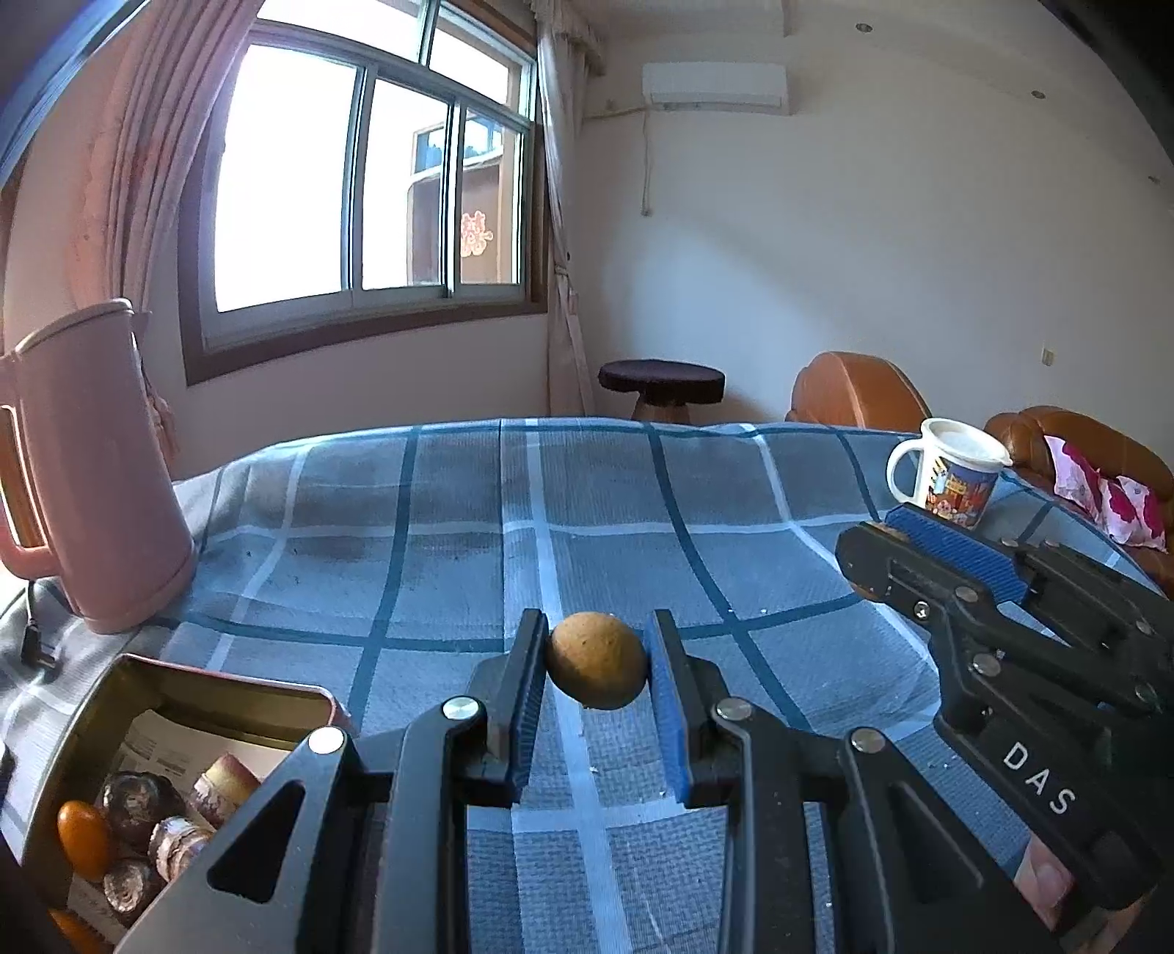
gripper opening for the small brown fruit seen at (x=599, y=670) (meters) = 0.026
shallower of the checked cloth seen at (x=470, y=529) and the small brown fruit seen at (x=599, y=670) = small brown fruit
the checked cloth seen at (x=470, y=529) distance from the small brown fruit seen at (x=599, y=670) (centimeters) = 22.9
